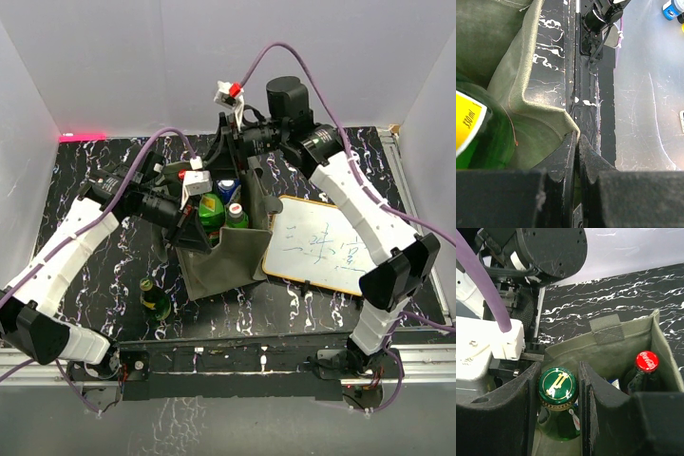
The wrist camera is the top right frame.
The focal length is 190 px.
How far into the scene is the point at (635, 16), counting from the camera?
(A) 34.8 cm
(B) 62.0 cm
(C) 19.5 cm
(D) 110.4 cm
(B) 62.0 cm

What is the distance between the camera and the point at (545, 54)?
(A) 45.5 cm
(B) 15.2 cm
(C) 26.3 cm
(A) 45.5 cm

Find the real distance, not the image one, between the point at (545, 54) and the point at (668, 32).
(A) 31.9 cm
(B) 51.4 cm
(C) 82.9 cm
(B) 51.4 cm

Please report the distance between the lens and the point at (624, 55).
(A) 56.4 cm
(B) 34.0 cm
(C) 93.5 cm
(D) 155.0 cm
(A) 56.4 cm

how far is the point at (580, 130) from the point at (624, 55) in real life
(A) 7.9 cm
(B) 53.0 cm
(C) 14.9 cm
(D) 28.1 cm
(D) 28.1 cm

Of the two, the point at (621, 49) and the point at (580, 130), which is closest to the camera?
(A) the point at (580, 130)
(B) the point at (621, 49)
(A) the point at (580, 130)

